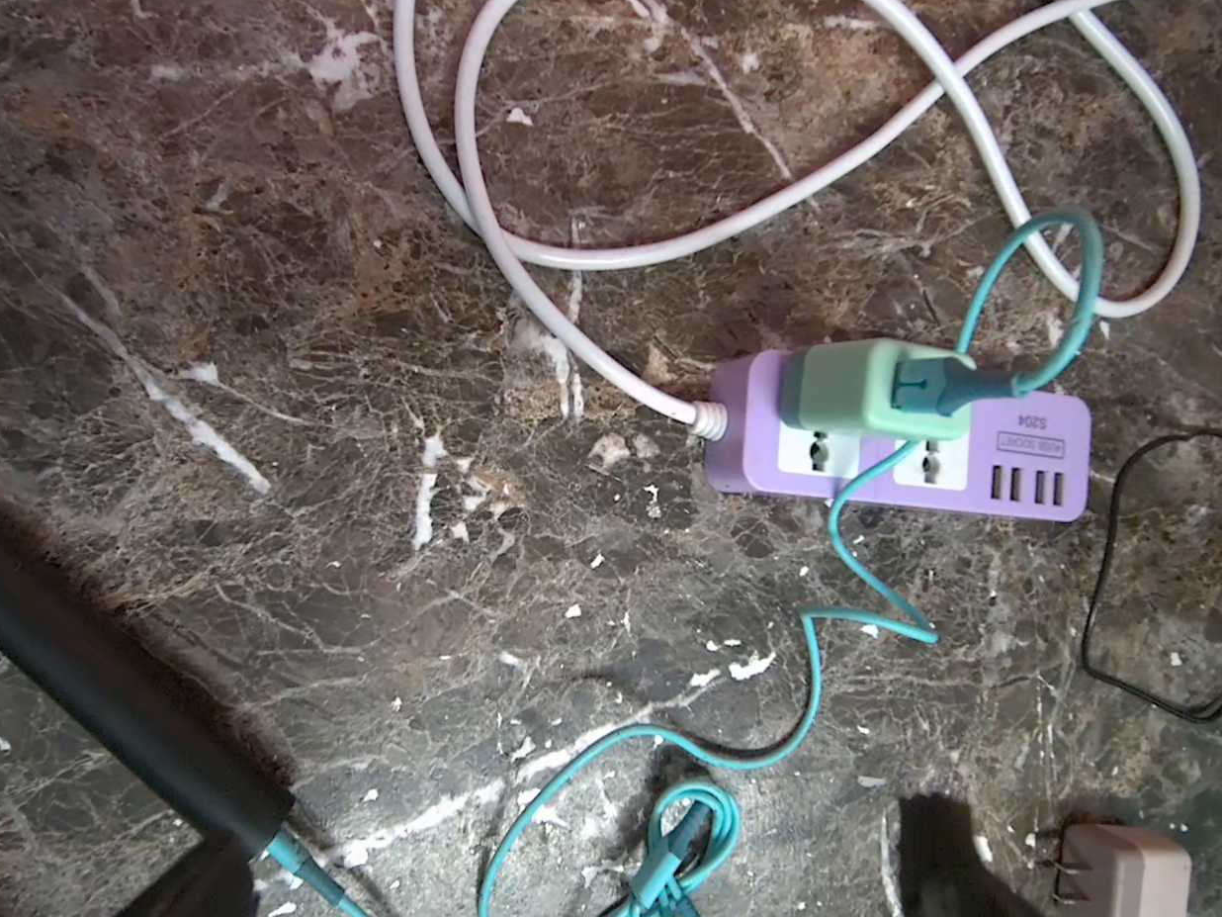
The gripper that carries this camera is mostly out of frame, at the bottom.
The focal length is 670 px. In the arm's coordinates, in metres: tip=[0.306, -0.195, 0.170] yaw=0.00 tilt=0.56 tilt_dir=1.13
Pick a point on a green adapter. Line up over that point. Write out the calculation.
Green adapter: pixel (842, 392)
Spot straight below the gripper: (462, 649)
Error right in the image ≈ 0.109 m
Error up in the image ≈ 0.082 m
Image right, in the arm's axes = (cos(yaw), sin(yaw)) = (cos(0.00), sin(0.00)) = (1.000, 0.000)
Image up, in the arm's axes = (-sin(yaw), cos(yaw)) = (0.000, 1.000)
Move = error right · image right + error up · image up = 0.109 · (1.000, 0.000) + 0.082 · (0.000, 1.000) = (0.109, 0.082) m
New position = tip + move = (0.306, -0.195) + (0.109, 0.082) = (0.415, -0.113) m
Length of the move = √(0.109² + 0.082²) = 0.136 m
Lined up already (within 0.02 m)? 0.136 ≥ 0.02, so no
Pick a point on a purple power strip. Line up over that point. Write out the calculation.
Purple power strip: pixel (1014, 470)
Spot straight below the gripper: (462, 649)
Error right in the image ≈ 0.217 m
Error up in the image ≈ 0.063 m
Image right, in the arm's axes = (cos(yaw), sin(yaw)) = (cos(0.00), sin(0.00)) = (1.000, 0.000)
Image up, in the arm's axes = (-sin(yaw), cos(yaw)) = (0.000, 1.000)
Move = error right · image right + error up · image up = 0.217 · (1.000, 0.000) + 0.063 · (0.000, 1.000) = (0.217, 0.063) m
New position = tip + move = (0.306, -0.195) + (0.217, 0.063) = (0.523, -0.132) m
Length of the move = √(0.217² + 0.063²) = 0.226 m
Lined up already (within 0.02 m)? 0.226 ≥ 0.02, so no
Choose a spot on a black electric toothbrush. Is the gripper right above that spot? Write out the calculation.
Black electric toothbrush: pixel (118, 688)
Spot straight below the gripper: (462, 649)
Error right in the image ≈ -0.104 m
Error up in the image ≈ -0.002 m
Image right, in the arm's axes = (cos(yaw), sin(yaw)) = (cos(0.00), sin(0.00)) = (1.000, 0.000)
Image up, in the arm's axes = (-sin(yaw), cos(yaw)) = (0.000, 1.000)
Move = error right · image right + error up · image up = -0.104 · (1.000, 0.000) + (-0.002) · (0.000, 1.000) = (-0.104, -0.002) m
New position = tip + move = (0.306, -0.195) + (-0.104, -0.002) = (0.202, -0.197) m
Length of the move = √((-0.104)² + (-0.002)²) = 0.104 m
Lined up (within 0.02 m)? 0.104 ≥ 0.02, so no
